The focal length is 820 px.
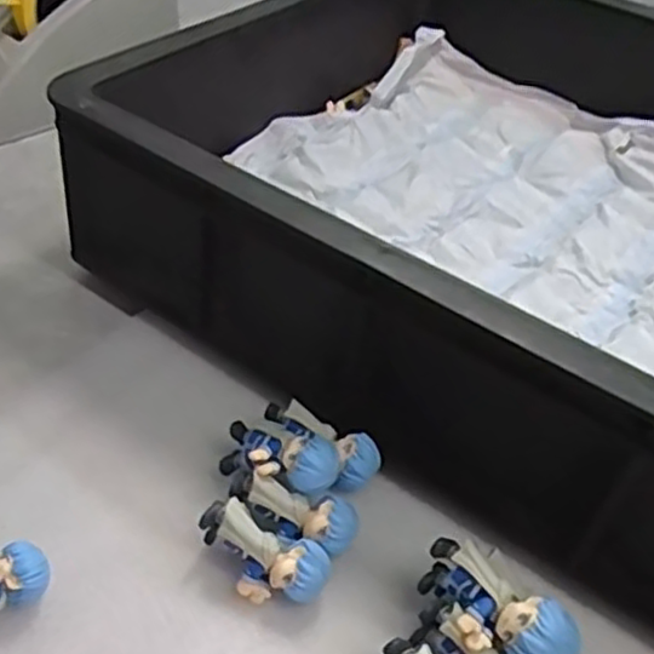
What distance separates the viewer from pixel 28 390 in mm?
453

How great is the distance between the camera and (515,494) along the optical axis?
38.9cm

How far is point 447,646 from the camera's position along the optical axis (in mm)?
341

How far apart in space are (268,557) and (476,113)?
0.441 meters

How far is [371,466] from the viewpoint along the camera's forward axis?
0.413 meters

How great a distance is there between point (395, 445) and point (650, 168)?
33.5cm

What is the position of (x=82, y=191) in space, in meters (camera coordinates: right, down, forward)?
(-0.146, -0.079, 0.485)

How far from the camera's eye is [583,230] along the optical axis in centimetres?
56.8

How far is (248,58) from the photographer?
569mm

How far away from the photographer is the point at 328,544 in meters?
0.377

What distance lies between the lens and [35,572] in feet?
1.114

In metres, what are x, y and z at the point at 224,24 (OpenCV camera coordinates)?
(-0.068, -0.191, 0.541)

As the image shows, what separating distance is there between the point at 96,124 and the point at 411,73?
0.334 meters

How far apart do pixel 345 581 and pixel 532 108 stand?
0.447 meters

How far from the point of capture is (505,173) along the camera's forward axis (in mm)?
614

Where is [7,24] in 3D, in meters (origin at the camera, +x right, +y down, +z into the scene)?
(-0.248, -0.231, 0.638)

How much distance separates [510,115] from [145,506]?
0.445 m
